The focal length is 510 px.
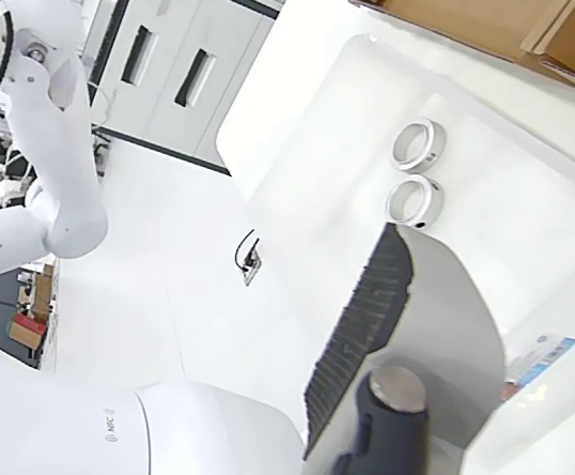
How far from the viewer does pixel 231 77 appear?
1.15m

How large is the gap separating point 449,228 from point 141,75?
78.8 cm

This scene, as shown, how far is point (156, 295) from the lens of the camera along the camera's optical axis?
3003 mm

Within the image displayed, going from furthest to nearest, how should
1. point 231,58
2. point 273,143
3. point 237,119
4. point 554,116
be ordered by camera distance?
point 231,58, point 237,119, point 273,143, point 554,116

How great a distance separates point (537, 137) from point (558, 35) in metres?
0.09

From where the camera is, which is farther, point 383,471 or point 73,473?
point 73,473

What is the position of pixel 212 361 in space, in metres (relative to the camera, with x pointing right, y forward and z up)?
(-0.350, 2.280, -0.552)

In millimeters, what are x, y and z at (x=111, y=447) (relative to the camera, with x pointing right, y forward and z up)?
(-162, 450, -197)

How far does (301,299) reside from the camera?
24.11 inches

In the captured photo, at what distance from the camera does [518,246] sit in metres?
0.42

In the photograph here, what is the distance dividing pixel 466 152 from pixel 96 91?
2.601 feet

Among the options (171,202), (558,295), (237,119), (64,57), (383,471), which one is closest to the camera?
(383,471)

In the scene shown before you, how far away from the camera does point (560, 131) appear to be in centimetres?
41.7

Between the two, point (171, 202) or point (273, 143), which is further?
point (171, 202)

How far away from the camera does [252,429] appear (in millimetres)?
547

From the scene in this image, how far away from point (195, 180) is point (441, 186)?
2623mm

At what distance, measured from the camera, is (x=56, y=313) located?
4.65 metres

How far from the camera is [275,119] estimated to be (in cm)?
78.8

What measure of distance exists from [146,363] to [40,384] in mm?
2528

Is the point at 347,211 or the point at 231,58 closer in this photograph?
the point at 347,211

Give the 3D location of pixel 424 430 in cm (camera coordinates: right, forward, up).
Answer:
(1.8, 8.0, -2.7)

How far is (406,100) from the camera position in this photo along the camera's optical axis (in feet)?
1.81

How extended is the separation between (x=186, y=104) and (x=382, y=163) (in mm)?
679
